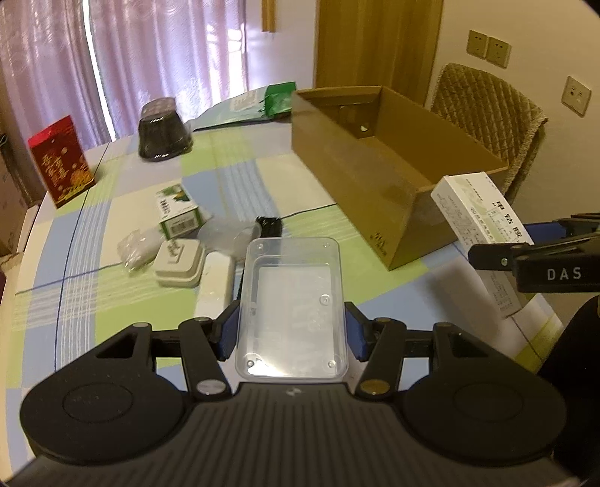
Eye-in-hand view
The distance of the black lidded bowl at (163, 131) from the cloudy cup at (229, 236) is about 12.4 inches.
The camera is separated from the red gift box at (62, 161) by 15.1 inches.
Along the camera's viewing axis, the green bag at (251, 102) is 24.4 inches out.
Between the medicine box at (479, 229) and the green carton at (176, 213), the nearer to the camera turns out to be the medicine box.
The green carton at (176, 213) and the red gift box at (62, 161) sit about 12.5 inches from each other.
